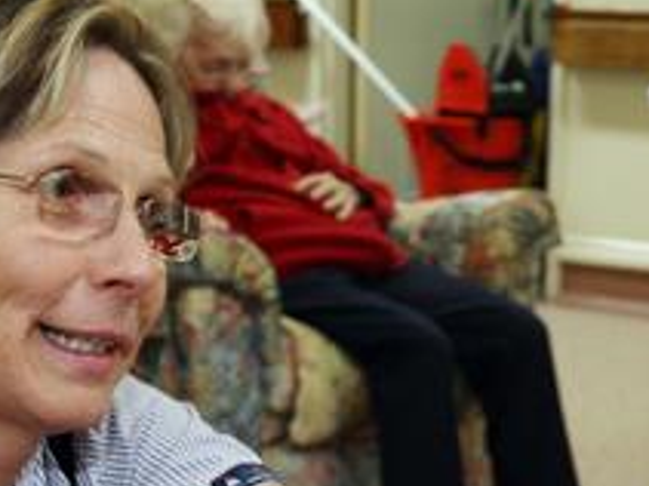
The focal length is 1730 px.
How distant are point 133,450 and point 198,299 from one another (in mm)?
1419

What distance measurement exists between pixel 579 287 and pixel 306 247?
2.59m

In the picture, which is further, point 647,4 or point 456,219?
point 647,4

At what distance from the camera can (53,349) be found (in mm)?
1256

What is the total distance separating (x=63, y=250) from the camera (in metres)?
1.25

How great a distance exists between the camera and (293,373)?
299cm

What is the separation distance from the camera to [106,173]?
1.27m

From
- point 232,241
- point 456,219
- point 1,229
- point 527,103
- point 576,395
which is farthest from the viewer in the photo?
point 527,103

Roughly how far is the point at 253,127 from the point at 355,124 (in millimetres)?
3299

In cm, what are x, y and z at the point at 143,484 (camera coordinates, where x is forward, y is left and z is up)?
(139, 14, -19)

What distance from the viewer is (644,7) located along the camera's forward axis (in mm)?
5240

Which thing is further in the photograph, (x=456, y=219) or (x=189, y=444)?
(x=456, y=219)

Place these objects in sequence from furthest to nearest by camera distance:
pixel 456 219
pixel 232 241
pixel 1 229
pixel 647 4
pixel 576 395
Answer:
pixel 647 4
pixel 576 395
pixel 456 219
pixel 232 241
pixel 1 229

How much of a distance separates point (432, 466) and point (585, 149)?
262cm

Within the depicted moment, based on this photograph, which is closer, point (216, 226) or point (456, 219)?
point (216, 226)

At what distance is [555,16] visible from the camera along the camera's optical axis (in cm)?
543

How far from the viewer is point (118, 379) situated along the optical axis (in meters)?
1.29

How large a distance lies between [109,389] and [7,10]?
28cm

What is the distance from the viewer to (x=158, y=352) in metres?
2.82

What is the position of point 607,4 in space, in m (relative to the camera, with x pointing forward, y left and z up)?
(5.33, -0.87, 0.73)

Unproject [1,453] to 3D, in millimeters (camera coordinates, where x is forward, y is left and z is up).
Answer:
(1299, 236, -155)

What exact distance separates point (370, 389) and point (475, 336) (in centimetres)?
23

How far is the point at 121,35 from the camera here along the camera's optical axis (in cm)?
131
